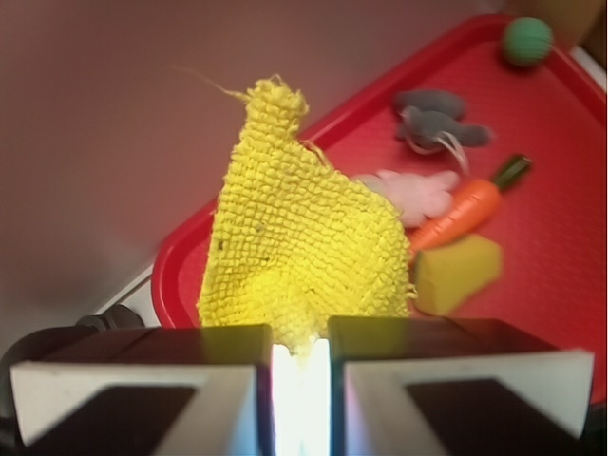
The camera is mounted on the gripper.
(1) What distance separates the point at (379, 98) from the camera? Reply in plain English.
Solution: It's roughly 10.1 inches from the lens.
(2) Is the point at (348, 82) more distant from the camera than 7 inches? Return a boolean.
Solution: true
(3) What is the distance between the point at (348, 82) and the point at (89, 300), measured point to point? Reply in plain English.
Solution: About 11.8 inches.
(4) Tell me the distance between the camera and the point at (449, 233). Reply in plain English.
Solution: I'd estimate 8.6 inches.
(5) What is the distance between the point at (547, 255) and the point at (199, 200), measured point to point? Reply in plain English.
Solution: The distance is about 11.0 inches.
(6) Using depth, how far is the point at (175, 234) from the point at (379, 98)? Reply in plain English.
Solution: Looks like 8.2 inches.
